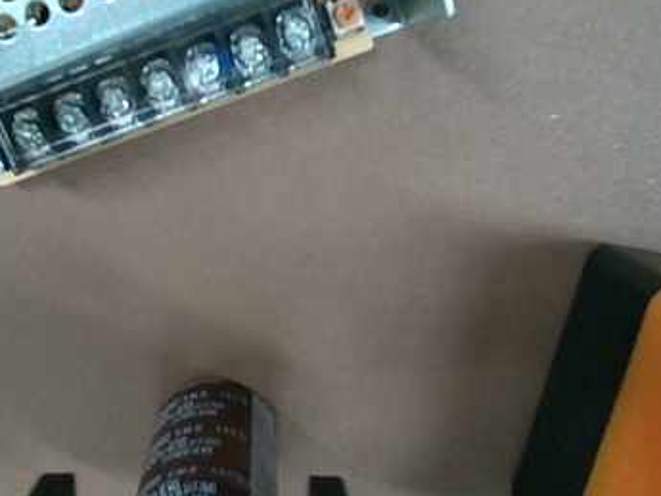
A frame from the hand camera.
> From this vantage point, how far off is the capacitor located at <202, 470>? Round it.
~0.14 m
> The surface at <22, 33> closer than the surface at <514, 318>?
yes
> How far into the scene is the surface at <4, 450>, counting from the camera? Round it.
~0.18 m
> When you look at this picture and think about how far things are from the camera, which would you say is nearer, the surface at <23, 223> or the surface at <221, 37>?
the surface at <221, 37>
